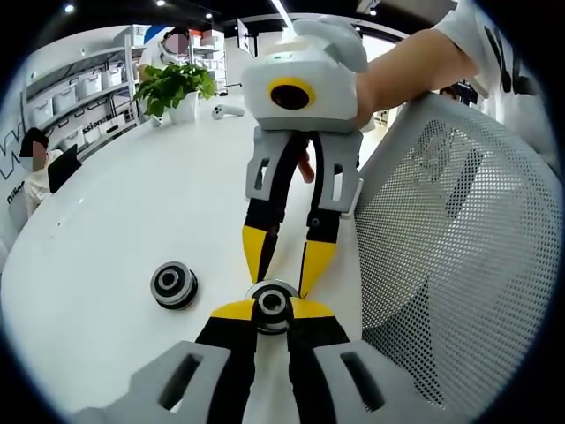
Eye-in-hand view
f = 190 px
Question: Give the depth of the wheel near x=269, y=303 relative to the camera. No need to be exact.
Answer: I'd say 5 inches.

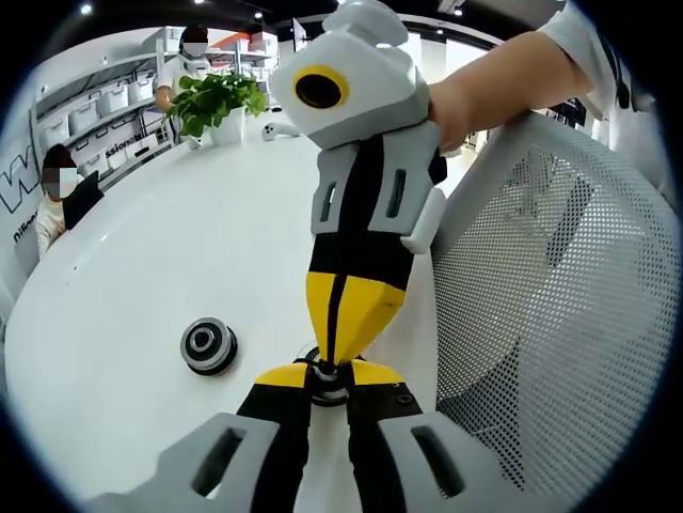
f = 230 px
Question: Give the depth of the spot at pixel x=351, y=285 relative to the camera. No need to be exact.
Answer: I'd say 4 inches.

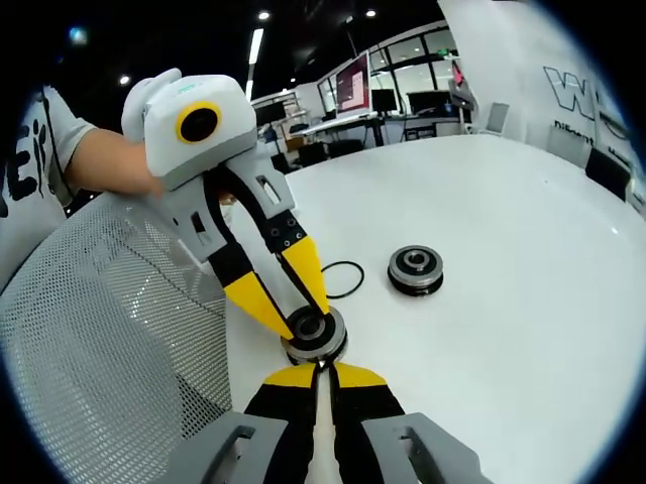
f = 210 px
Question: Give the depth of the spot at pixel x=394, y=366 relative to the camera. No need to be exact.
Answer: I'd say 4 inches.

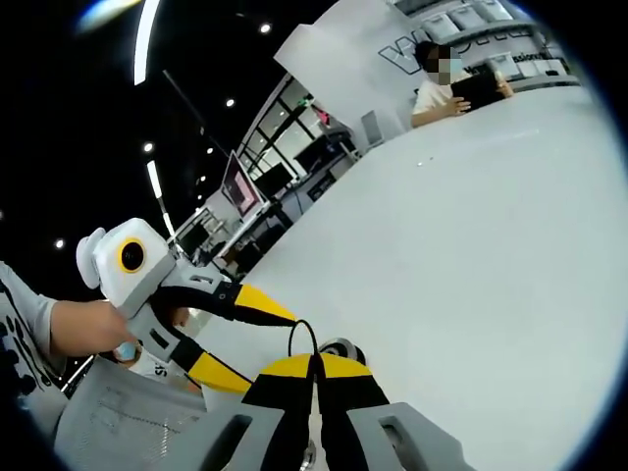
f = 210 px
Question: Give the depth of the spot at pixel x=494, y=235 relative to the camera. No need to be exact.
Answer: I'd say 5 inches.

